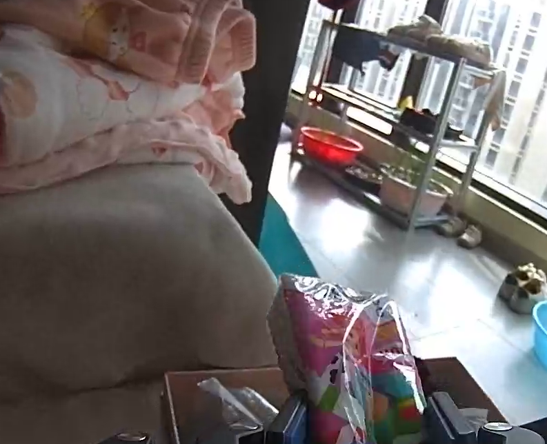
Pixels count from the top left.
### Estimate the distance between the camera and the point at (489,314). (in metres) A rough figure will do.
Roughly 1.6 m.

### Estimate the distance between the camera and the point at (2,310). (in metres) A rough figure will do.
Roughly 0.3 m.

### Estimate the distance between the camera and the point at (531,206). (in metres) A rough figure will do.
Roughly 2.0 m.

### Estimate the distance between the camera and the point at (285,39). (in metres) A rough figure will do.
Roughly 0.9 m.

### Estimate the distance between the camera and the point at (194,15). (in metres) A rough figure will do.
Roughly 0.4 m.

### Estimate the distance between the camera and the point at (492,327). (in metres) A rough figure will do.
Roughly 1.5 m.

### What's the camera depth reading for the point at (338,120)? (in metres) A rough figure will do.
Roughly 3.0 m.

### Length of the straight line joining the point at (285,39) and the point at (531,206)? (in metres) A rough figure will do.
Roughly 1.6 m.

